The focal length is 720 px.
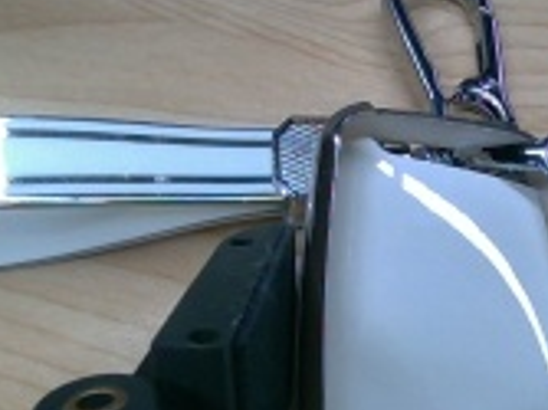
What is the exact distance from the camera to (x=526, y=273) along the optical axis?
0.280 feet

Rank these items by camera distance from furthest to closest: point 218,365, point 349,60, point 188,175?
point 349,60 > point 188,175 > point 218,365

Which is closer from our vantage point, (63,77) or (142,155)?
(142,155)

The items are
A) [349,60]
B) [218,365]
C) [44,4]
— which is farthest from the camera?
[44,4]

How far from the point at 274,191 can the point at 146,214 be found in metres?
0.020

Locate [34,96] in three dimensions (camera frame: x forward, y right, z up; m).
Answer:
(0.146, -0.044, 0.020)

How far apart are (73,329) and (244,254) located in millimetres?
44

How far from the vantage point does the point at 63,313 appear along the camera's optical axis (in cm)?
12.0

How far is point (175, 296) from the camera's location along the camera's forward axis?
11.8cm

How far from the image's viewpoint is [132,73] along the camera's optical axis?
0.477 ft

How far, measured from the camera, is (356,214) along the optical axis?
0.291 feet

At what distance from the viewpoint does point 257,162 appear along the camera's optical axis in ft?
0.382

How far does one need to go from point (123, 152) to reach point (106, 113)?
3.0 centimetres

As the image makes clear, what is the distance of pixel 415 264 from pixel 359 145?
1.8cm

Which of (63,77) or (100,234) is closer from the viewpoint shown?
(100,234)

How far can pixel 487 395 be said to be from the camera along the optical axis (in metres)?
0.085

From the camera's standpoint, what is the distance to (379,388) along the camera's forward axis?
8.4cm

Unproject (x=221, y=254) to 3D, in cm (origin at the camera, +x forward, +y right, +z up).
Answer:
(8.8, -0.6, -0.6)

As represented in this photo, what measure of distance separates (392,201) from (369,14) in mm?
68

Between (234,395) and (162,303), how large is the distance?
0.169 feet

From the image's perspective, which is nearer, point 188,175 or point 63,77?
point 188,175

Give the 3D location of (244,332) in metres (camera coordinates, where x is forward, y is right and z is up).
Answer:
(0.070, -0.003, -0.013)

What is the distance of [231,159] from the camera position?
11.6cm
